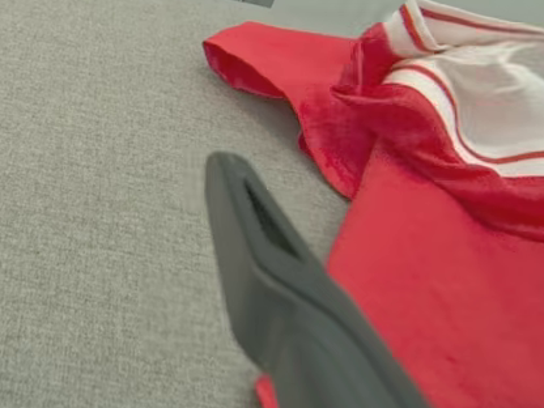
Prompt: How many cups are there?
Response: There are no cups in view.

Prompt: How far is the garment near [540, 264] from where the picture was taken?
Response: 12.0 inches

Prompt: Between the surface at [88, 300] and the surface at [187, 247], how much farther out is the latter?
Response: 1.4 inches

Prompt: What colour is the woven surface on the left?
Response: The woven surface is grey.

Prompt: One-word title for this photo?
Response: Clothing

